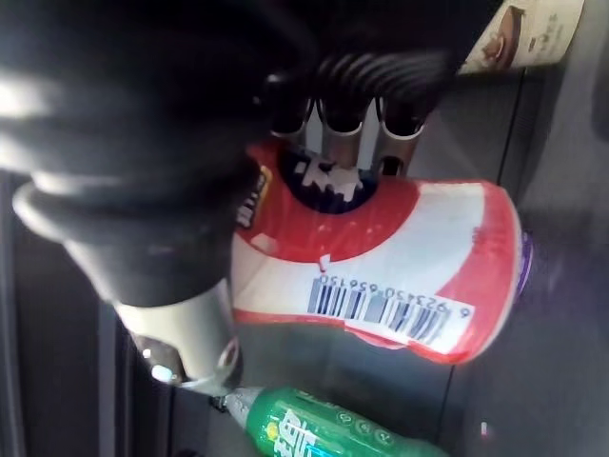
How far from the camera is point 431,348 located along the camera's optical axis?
0.083 metres

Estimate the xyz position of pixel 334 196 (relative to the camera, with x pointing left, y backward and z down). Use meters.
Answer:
(-0.011, -0.084, -0.013)

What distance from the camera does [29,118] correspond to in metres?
0.038

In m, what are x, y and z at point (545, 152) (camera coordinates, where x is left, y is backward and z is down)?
(-0.157, -0.181, -0.055)

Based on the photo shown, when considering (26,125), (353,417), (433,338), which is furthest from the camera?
(353,417)

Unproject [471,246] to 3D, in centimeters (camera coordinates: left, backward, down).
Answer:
(-4.7, -7.8, 0.2)

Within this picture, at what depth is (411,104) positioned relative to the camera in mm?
83

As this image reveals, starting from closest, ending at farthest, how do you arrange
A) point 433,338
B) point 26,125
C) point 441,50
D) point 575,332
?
1. point 26,125
2. point 441,50
3. point 433,338
4. point 575,332

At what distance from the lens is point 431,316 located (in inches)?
3.17

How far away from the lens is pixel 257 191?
0.267 ft

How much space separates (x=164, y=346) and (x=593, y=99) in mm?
205

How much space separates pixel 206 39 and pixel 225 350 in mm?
69

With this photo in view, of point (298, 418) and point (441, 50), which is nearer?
point (441, 50)

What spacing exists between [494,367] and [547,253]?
9.7cm

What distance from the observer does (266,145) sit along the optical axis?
88 millimetres

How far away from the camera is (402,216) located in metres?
0.082

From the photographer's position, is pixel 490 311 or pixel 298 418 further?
pixel 298 418

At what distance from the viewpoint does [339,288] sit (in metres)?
0.082

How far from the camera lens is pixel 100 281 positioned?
60 mm

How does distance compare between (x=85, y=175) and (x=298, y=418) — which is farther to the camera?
(x=298, y=418)

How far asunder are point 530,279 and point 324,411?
191 millimetres

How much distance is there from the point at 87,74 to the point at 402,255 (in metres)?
0.076

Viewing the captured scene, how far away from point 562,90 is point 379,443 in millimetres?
274
